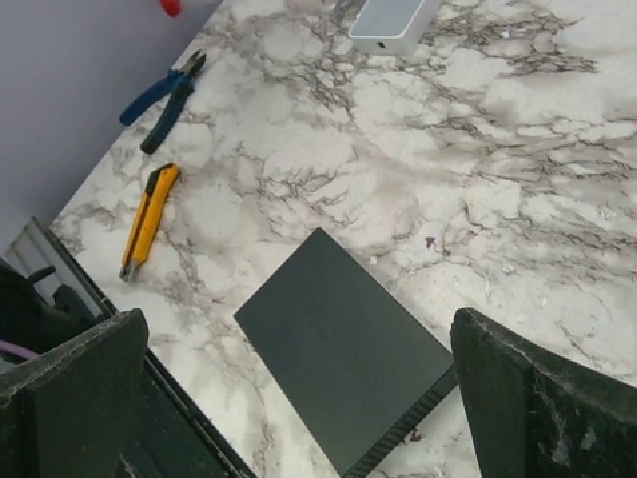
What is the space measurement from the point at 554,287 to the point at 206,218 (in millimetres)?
340

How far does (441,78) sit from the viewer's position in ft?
1.487

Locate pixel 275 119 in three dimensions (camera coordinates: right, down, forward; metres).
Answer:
(-0.045, -0.125, 0.551)

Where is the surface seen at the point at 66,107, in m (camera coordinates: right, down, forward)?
(-0.345, -0.180, 0.715)

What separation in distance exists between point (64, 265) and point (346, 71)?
407 millimetres

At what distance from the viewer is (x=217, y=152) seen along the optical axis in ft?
1.898

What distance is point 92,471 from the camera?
113 millimetres

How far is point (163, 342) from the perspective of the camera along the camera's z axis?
0.481m

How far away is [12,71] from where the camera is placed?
65.9 centimetres

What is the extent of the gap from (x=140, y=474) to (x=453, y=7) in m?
0.493

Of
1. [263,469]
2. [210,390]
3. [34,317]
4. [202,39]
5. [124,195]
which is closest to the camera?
[263,469]

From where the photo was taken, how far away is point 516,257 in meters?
0.341

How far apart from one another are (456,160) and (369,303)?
0.443 feet

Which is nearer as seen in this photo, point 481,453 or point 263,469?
point 481,453

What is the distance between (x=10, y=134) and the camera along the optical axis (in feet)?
2.245

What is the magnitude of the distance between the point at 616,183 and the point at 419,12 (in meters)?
0.248

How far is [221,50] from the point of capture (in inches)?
26.95

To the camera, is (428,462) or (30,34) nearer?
(428,462)

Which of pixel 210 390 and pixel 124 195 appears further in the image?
pixel 124 195

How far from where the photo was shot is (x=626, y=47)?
0.372 m

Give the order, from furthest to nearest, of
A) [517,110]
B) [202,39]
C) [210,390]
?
[202,39], [210,390], [517,110]

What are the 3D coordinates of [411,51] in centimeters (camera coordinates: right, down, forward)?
(8.6, -17.3, 48.7)

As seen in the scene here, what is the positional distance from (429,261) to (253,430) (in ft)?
0.591
